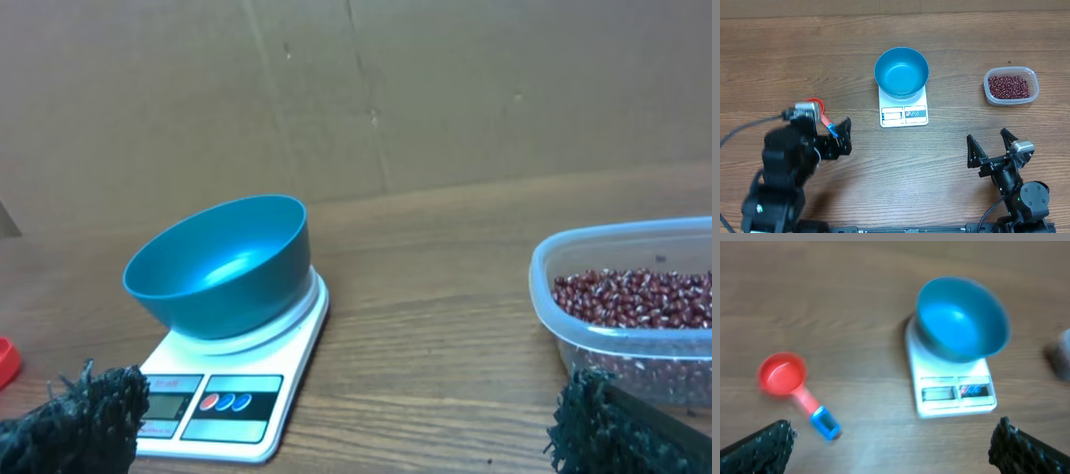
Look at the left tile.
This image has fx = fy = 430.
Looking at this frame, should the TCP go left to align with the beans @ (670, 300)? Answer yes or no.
no
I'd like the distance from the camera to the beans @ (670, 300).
10.9 inches
